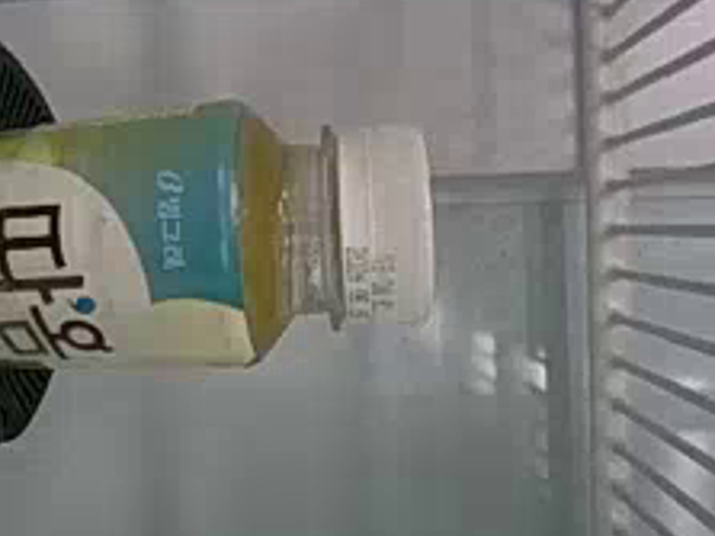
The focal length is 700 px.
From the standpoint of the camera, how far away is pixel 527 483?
0.305 m

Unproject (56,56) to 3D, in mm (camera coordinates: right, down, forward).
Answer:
(-130, -91, 284)

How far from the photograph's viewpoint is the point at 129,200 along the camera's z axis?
121mm

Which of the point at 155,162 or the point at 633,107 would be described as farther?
the point at 633,107

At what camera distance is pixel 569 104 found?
0.291 metres

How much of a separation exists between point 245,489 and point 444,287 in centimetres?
12.3

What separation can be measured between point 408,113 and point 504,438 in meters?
0.142

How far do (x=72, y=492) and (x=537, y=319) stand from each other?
216 mm

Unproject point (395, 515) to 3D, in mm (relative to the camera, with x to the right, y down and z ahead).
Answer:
(15, 105, 305)

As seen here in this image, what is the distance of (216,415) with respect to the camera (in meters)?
0.301

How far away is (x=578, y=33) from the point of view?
28.7 cm

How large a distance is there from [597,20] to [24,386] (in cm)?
24.6

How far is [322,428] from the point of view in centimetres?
30.3

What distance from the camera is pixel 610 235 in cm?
28.1

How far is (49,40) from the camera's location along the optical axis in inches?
11.18

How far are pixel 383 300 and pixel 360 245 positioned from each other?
0.011m

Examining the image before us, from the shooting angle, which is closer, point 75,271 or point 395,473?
point 75,271

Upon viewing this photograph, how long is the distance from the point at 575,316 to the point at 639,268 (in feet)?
0.114

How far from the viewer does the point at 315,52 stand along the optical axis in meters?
0.288

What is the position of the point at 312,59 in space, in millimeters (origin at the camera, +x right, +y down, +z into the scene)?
(-19, -87, 288)
